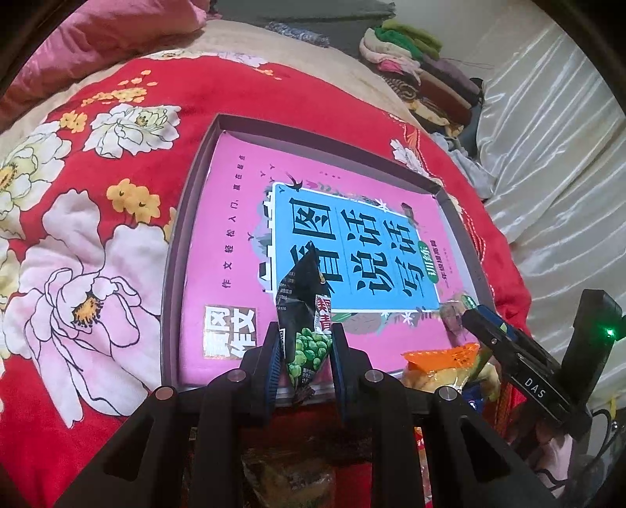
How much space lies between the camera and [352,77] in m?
0.65

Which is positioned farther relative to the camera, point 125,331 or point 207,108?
point 207,108

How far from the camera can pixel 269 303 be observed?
149 millimetres

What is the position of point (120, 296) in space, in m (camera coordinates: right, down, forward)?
(-0.116, 0.018, 0.115)

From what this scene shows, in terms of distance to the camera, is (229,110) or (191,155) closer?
(191,155)

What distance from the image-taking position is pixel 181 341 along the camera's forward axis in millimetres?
115

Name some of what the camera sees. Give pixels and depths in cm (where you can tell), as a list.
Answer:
- pink book (235, 219): 16.8 cm
- white curtain (548, 156)
- black green-pea packet (307, 328): 10.5 cm
- shallow dark tray (174, 250): 11.6 cm
- cake (456, 309): 19.3 cm

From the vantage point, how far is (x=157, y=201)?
0.14m

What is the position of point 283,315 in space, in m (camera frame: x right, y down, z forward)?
(-0.011, 0.022, 0.107)

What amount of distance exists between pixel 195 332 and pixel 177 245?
1.96 inches

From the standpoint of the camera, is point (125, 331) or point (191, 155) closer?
point (125, 331)

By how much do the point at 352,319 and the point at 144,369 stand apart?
139mm

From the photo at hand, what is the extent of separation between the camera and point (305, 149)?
0.755 feet

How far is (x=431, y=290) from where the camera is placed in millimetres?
219

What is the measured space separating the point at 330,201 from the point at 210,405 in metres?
0.20

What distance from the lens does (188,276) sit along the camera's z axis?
0.13m

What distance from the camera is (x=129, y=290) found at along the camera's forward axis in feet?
0.39

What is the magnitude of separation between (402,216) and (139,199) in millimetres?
254
